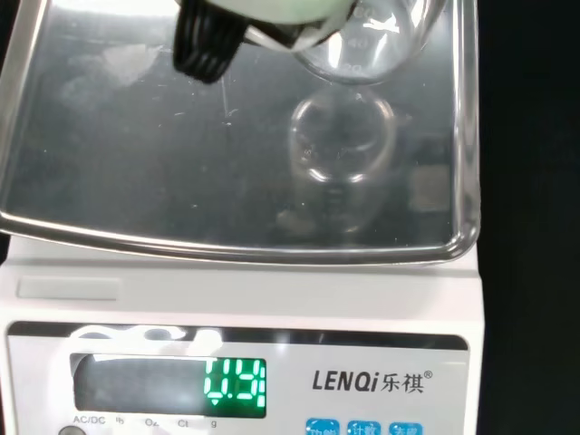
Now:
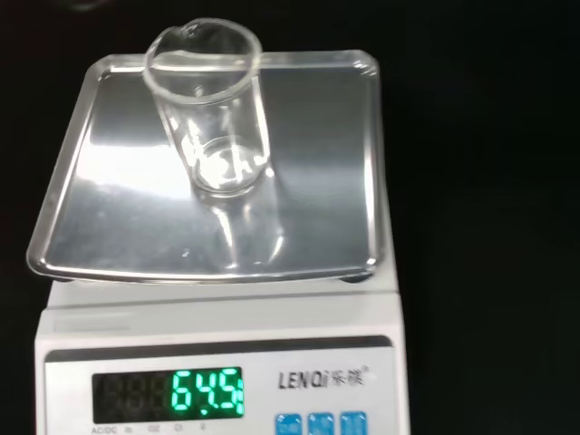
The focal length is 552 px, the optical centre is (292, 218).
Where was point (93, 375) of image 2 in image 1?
[72, 355]
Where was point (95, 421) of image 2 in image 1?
[78, 409]
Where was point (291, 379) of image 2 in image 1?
[329, 379]
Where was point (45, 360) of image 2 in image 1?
[8, 332]
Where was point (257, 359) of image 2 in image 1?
[288, 352]
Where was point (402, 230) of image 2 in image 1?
hidden
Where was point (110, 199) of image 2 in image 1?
[86, 115]
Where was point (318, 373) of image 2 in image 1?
[365, 375]
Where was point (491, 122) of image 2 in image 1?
out of view
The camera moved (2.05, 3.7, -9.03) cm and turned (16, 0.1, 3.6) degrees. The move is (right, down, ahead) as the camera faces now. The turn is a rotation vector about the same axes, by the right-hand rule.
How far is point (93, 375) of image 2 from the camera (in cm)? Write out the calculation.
In image 1: (72, 355)
Lens distortion: small
With the camera's turn undone = (72, 355) rotated by (-16, -0.1, -3.6) degrees = (59, 552)
Disparity in y = 552 - 375 = 177 px
Pixels from centre = 552 - 218 = 334 px
Depth = (focal length * move down - pixels from centre * move ahead) / disparity = (552 * 3.7 - 334 * (-9.03)) / 177 = (2042.4 - (-3016.02)) / 177 = 5058.42 / 177 = 28.6 cm
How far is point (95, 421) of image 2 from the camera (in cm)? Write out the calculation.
In image 1: (78, 409)
Lens distortion: small
With the camera's turn undone = (78, 409) rotated by (-16, -0.1, -3.6) degrees = (62, 622)
Disparity in y = 622 - 421 = 201 px
Pixels from centre = 622 - 218 = 404 px
Depth = (focal length * move down - pixels from centre * move ahead) / disparity = (552 * 3.7 - 404 * (-9.03)) / 201 = (2042.4 - (-3648.12)) / 201 = 5690.52 / 201 = 28.3 cm
